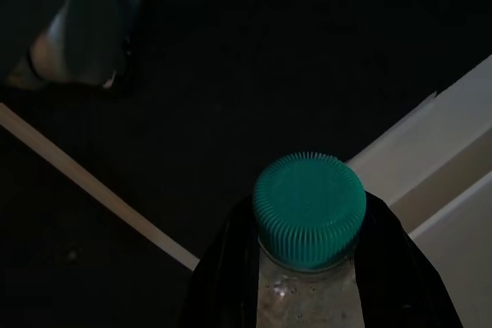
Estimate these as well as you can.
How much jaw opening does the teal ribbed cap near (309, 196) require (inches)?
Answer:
1.0
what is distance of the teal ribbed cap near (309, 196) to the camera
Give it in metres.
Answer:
0.083
